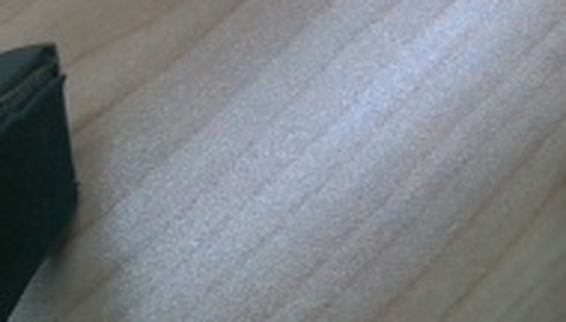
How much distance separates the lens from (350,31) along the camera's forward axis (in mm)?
112

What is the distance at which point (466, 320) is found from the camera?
0.320 ft

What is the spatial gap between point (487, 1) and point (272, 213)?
5.5cm

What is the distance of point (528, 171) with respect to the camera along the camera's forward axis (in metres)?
0.10

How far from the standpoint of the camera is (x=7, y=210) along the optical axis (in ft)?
0.25

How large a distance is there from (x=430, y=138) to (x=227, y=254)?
0.123 ft

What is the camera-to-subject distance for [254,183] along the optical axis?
0.10 meters

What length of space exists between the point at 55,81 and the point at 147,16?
32 millimetres

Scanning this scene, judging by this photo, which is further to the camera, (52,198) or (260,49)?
(260,49)

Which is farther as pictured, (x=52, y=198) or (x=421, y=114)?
(x=421, y=114)

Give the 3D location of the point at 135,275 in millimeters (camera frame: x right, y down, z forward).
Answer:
(-22, 17, 99)

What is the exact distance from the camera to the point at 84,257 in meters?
0.10

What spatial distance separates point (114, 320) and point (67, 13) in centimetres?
5.3

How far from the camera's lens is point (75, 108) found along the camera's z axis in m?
0.11

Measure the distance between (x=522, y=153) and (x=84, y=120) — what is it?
0.236 ft

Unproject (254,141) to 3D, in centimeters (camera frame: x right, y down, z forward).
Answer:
(-0.5, -0.3, 10.6)

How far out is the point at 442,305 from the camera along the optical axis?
9.8 cm

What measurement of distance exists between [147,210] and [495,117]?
5.9 centimetres

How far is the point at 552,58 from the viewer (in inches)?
4.36

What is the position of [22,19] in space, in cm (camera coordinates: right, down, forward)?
(-4.6, -2.5, 11.3)
